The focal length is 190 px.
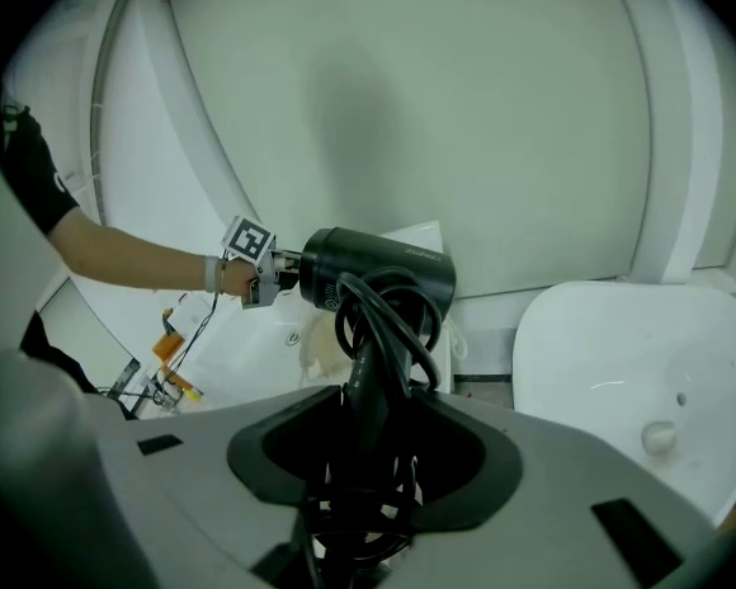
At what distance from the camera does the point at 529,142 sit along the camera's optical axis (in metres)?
0.334

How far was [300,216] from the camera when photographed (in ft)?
2.357

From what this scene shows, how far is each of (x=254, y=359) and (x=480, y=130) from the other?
3.381 ft

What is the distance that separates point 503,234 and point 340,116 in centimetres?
62.8

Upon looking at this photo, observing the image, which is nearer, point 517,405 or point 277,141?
point 517,405

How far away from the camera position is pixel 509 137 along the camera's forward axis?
350 mm

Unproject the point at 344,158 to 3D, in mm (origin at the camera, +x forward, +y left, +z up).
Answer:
(531, 79, 431)

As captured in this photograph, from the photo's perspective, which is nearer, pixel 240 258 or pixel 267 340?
pixel 240 258

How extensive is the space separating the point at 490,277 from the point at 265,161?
0.959m

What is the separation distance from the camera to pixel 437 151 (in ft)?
1.457

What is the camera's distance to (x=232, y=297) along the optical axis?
0.888 m

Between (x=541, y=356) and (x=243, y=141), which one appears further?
(x=243, y=141)

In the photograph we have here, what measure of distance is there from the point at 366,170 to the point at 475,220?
37.9cm

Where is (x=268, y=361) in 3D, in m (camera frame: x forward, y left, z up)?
(0.615, 0.349, -0.232)

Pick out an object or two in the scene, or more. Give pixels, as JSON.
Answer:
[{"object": "dryer", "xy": [381, 277]}]

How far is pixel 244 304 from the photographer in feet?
1.057

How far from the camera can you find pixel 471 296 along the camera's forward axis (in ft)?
2.338

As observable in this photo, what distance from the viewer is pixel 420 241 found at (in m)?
0.487
